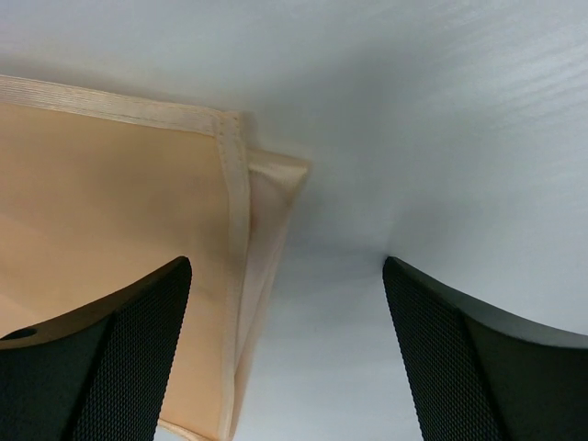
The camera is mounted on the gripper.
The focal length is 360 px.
Which of the spot at (x=121, y=96) and the spot at (x=456, y=31) is at the front, depth-wise? The spot at (x=456, y=31).
Quick one: depth of the spot at (x=18, y=274), in cm? 19.1 cm.
What is the distance between the camera and the spot at (x=544, y=98), in cm? 10.2 cm.
